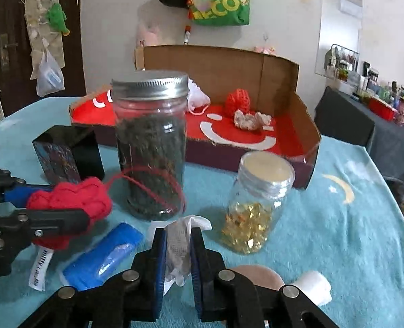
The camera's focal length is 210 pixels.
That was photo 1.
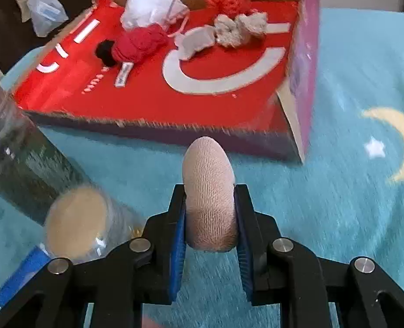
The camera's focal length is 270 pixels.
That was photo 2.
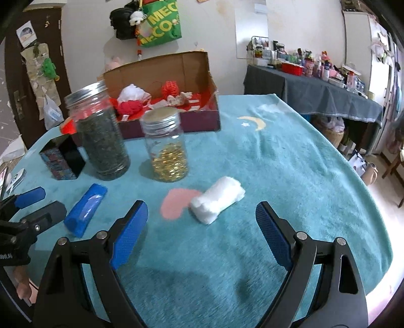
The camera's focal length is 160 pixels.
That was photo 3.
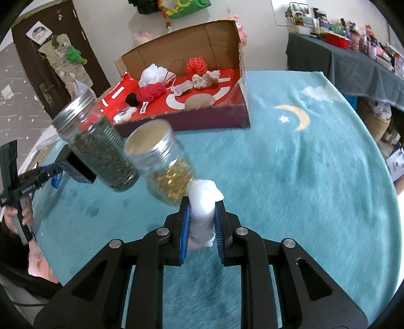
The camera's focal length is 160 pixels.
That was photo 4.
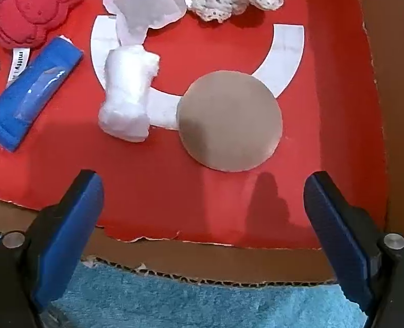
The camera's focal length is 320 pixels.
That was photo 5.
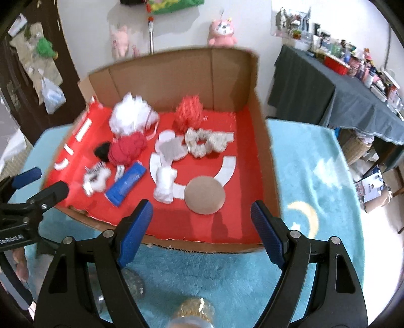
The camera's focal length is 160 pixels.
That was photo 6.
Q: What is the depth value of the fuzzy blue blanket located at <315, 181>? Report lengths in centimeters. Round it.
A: 20 cm
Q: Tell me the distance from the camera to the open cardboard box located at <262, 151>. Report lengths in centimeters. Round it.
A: 18 cm
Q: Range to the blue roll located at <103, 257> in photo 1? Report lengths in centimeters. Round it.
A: 13 cm
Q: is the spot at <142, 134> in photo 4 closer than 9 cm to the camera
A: no
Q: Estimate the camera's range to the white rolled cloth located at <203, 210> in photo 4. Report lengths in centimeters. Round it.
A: 10 cm
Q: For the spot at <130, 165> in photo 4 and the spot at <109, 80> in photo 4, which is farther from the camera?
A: the spot at <109, 80> in photo 4
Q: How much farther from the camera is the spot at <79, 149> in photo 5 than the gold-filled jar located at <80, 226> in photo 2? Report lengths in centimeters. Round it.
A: 7 cm
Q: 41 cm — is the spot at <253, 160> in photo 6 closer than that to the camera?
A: yes
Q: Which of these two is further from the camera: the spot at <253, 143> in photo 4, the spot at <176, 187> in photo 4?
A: the spot at <253, 143> in photo 4
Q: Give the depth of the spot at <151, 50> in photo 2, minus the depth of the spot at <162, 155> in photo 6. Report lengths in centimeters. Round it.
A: 6 cm
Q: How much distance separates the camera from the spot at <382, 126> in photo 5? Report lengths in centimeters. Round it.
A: 13 cm
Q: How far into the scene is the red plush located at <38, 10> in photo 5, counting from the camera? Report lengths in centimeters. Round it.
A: 17 cm
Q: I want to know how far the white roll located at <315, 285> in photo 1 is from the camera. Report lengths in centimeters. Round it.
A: 12 cm
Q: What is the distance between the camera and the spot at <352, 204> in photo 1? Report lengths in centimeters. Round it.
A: 23 cm
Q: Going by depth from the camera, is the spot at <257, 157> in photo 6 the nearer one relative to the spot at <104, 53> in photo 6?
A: yes
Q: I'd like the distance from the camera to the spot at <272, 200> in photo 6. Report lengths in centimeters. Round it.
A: 14 cm
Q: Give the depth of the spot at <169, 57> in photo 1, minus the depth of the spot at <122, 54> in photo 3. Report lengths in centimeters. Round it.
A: -57 cm
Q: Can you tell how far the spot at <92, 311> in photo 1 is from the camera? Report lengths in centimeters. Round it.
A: 5 cm
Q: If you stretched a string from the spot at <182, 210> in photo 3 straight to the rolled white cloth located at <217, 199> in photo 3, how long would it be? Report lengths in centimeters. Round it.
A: 4 cm
